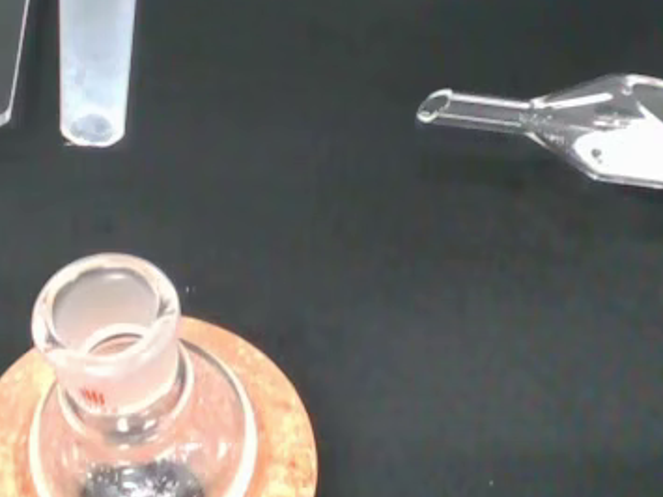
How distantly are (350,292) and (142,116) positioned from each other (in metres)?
0.091

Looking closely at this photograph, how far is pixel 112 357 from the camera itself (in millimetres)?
202

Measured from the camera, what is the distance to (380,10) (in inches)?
16.11

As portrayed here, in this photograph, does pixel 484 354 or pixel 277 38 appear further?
pixel 277 38

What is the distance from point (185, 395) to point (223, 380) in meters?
0.017

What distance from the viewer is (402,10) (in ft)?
1.348

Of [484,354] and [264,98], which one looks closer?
[484,354]

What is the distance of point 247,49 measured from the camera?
38.5 cm

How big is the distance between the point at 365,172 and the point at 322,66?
0.051 metres

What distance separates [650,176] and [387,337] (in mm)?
107

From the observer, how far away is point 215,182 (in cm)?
34.2

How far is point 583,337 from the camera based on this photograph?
323mm

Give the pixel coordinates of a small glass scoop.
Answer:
(594, 129)

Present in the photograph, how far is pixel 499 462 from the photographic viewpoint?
0.964 ft

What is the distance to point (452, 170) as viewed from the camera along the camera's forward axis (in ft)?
1.177

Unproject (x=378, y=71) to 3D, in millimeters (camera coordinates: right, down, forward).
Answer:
(16, -60, 386)

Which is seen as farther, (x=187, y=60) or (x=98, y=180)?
(x=187, y=60)

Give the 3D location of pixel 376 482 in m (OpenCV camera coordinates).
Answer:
(0.011, 0.058, 0.285)
